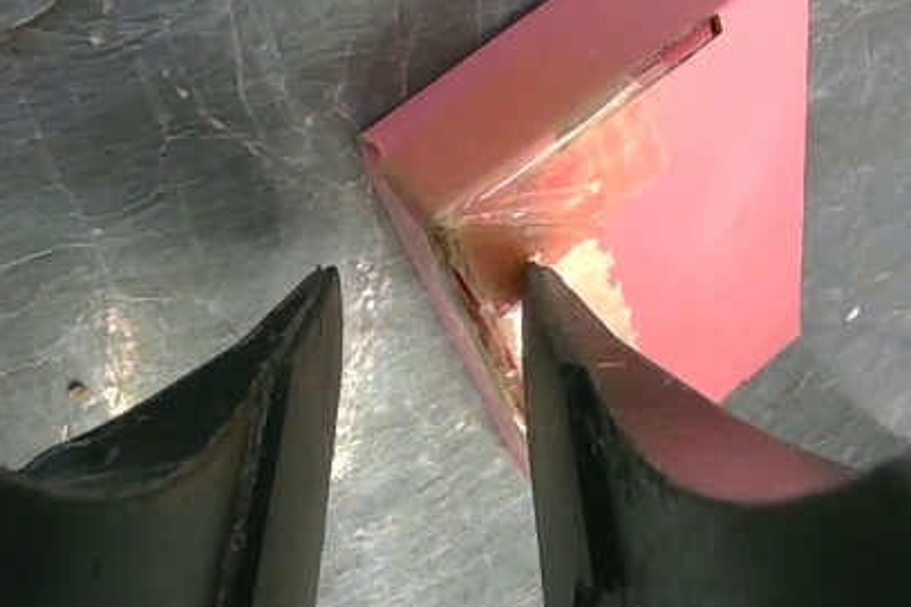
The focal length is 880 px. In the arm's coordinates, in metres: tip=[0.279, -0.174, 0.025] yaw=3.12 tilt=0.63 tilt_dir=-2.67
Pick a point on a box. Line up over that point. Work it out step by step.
Box: at (614, 142)
Spot straight below the gripper: (400, 263)
Offset right in the picture ≈ 0.029 m
Offset up in the picture ≈ 0.025 m
Picture right, in the arm's axes = (cos(yaw), sin(yaw)) = (cos(3.12), sin(3.12)) = (-1.000, 0.022)
Picture up, in the arm's axes = (-sin(yaw), cos(yaw)) = (-0.022, -1.000)
Move = offset right × picture right + offset up × picture up = 0.029 × (-1.000, 0.022) + 0.025 × (-0.022, -1.000) = (-0.030, -0.024) m
New position = tip + move = (0.279, -0.174) + (-0.030, -0.024) = (0.249, -0.198) m
Length of the move = √((-0.030)² + (-0.024)²) = 0.038 m
Lined up before the move (within 0.02 m)? 0.038 ≥ 0.02, so no
